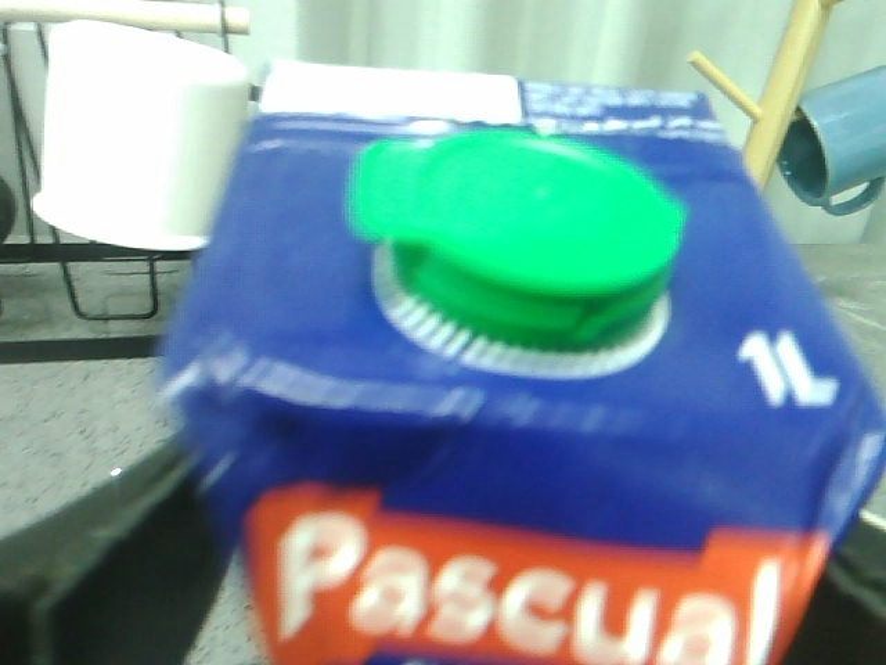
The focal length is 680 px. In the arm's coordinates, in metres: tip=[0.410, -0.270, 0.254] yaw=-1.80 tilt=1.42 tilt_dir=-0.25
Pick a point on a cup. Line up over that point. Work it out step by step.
Cup: at (146, 107)
Where the gripper would land: (441, 498)
Error right in the picture ≈ -0.123 m
Error up in the picture ≈ 0.202 m
Picture right, in the arm's axes = (cos(yaw), sin(yaw)) = (cos(-1.80), sin(-1.80)) = (-0.227, -0.974)
Picture up, in the arm's axes = (-sin(yaw), cos(yaw)) = (0.974, -0.227)
Move = error right · picture right + error up · picture up = -0.123 · (-0.227, -0.974) + 0.202 · (0.974, -0.227) = (0.225, 0.074) m
Goal = tip + move = (0.410, -0.270) + (0.225, 0.074) = (0.635, -0.196) m
Length of the move = √(0.225² + 0.074²) = 0.237 m
Lined up before moving (within 0.02 m)? 0.237 ≥ 0.02, so no
